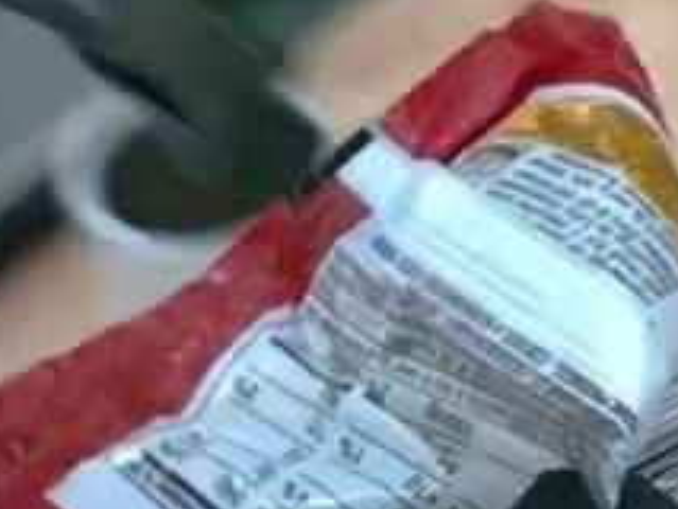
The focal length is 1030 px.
I'd like the distance from the camera to the orange-red noodle packet @ <459, 367>.
1) 33 cm
2) 12 cm
3) 19 cm
4) 7 cm
2) 12 cm
Distance of the spot at pixel <463, 211> from the lens?
1) 7 cm
2) 12 cm
2) 12 cm
Which lies at the greater depth: the spot at pixel <90, 217> or the spot at pixel <132, 39>?
1) the spot at pixel <132, 39>
2) the spot at pixel <90, 217>
2) the spot at pixel <90, 217>
How much distance separates the camera from the spot at pixel <211, 243>?
1) 24 cm
2) 35 cm
2) 35 cm
How far are the orange-red noodle packet @ <459, 367> and the spot at pixel <90, 217> from each other?
1) 49 cm
2) 26 cm
2) 26 cm
